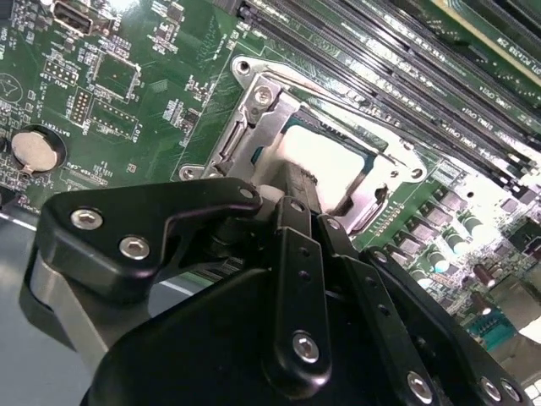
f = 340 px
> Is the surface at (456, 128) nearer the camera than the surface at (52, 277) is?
No.
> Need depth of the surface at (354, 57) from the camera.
5.3 inches from the camera.
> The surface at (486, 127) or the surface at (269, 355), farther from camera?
The surface at (486, 127), I'd say.
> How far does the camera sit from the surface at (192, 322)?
Looks like 2.6 inches.
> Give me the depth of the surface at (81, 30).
The camera is 4.8 inches from the surface at (81, 30).
